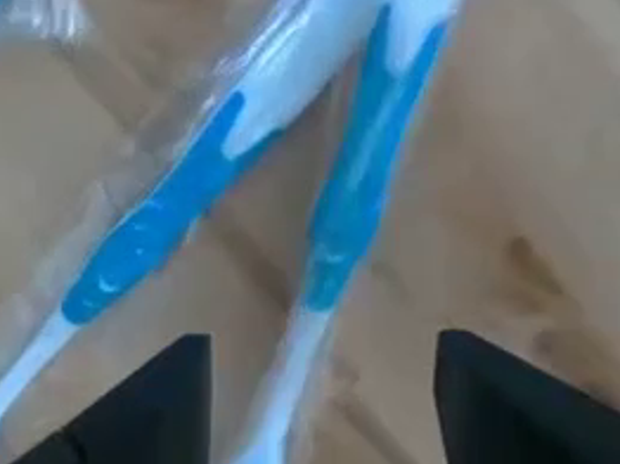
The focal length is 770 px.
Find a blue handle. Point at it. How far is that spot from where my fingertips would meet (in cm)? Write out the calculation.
Where the fingertips would meet: pixel (337, 356), depth ≈ 10.9 cm
Blue handle: pixel (356, 190), depth ≈ 15.2 cm
Forward = object depth - fingertip depth = 15.2 - 10.9 = 4.3 cm
Right of the fingertips ≈ 0.8 cm
Down from the fingertips ≈ -2.5 cm
Straight-line distance = √(forward² + right² + down²) = √(4.3² + 0.8² + (-2.5)²) = 5.0 cm
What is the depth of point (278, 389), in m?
0.162
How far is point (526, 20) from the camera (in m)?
0.152
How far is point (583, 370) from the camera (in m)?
0.158
